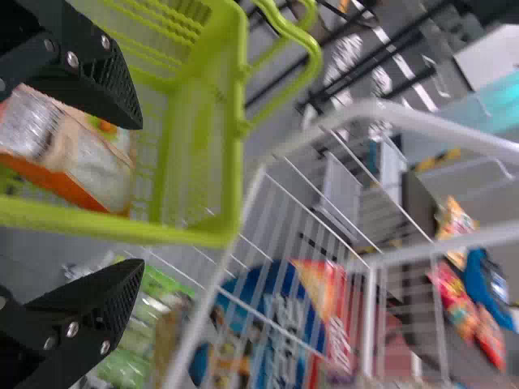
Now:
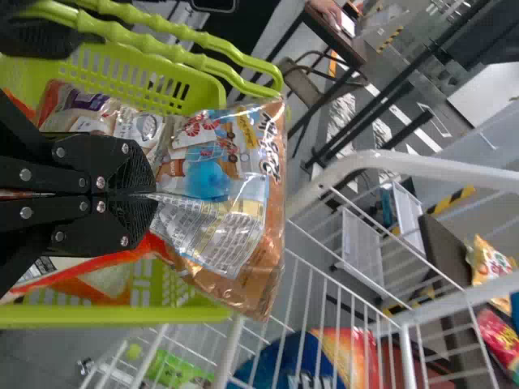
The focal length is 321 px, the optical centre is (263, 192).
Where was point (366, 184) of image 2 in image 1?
[357, 134]
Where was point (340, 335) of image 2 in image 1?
[315, 266]
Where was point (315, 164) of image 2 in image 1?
[309, 106]
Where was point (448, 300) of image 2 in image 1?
[413, 250]
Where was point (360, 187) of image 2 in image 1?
[350, 136]
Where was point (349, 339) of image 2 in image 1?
[323, 271]
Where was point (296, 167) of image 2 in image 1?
[290, 106]
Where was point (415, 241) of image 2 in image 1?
[394, 194]
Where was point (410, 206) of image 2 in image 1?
[395, 161]
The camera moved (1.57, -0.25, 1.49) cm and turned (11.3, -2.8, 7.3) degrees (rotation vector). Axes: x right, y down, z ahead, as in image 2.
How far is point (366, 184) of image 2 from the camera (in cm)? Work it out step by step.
Same point in image 1: (357, 134)
Lens distortion: small
Without the rotation = (357, 134) rotated by (-11.3, 2.8, -7.3) degrees = (368, 185)
Disparity in x = 368 - 366 = 2 px, too small to triangulate
Depth: about 290.8 cm
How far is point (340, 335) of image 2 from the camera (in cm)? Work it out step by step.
Same point in image 1: (315, 266)
Lens distortion: small
Without the rotation = (315, 266) rotated by (-11.3, 2.8, -7.3) degrees = (349, 329)
Disparity in x = 349 - 340 = 9 px, too small to triangulate
Depth: about 40.2 cm
